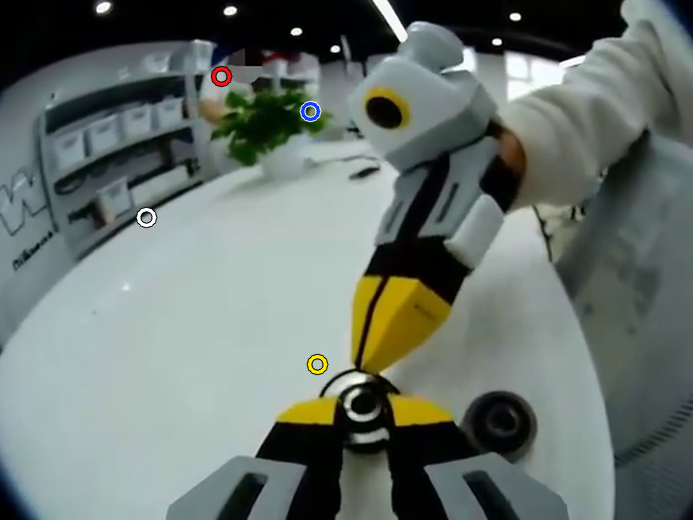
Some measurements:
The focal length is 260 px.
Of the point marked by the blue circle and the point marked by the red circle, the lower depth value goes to the point marked by the blue circle.
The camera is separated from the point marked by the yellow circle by 16.6 cm.
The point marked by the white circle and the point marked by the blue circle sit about 73.0 cm from each other.
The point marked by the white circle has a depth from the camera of 78.9 cm.
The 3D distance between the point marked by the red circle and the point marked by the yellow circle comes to 162.2 cm.
